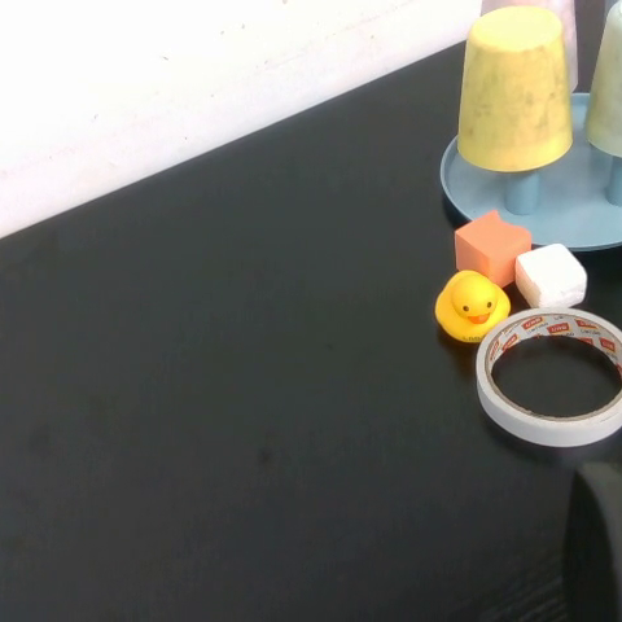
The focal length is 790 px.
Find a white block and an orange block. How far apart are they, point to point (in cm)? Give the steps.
White block: at (552, 277), depth ≈ 50.5 cm
Orange block: at (489, 242), depth ≈ 52.2 cm
Gap across the image ≈ 4.4 cm
Depth gap = 52.2 - 50.5 = 1.7 cm
Total distance = √(gap across the image² + depth gap²) = √(4.4² + 1.7²) = 4.7 cm
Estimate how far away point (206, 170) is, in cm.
68.0
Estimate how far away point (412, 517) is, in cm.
42.9
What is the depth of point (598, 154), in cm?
61.1
